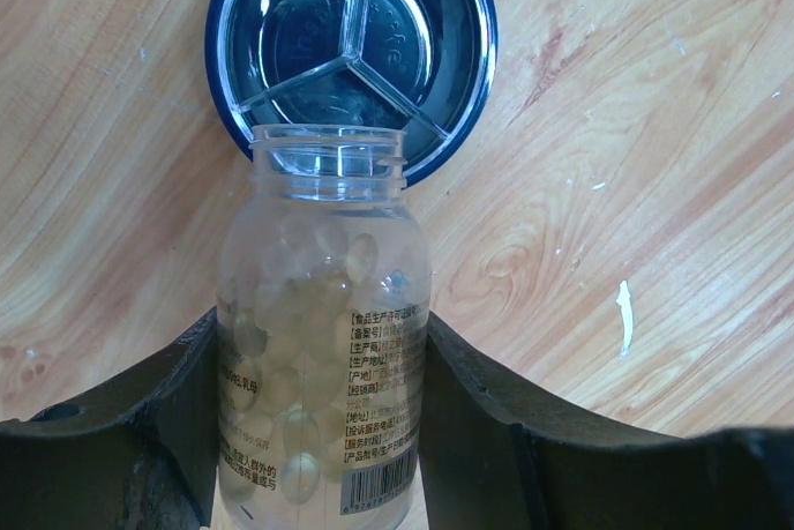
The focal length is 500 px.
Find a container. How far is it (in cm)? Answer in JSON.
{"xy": [323, 284], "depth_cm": 9.7}
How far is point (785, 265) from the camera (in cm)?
18.3
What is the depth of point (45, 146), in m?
0.142
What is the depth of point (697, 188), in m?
0.167
